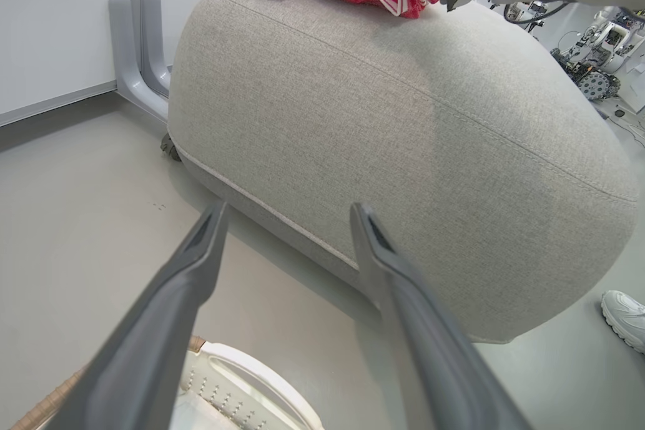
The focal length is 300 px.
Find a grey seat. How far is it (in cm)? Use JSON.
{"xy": [411, 137], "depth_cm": 30.1}
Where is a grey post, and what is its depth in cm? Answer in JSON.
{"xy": [136, 50], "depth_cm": 59.9}
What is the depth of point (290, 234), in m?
0.446
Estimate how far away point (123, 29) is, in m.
0.542
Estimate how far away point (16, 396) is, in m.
0.309
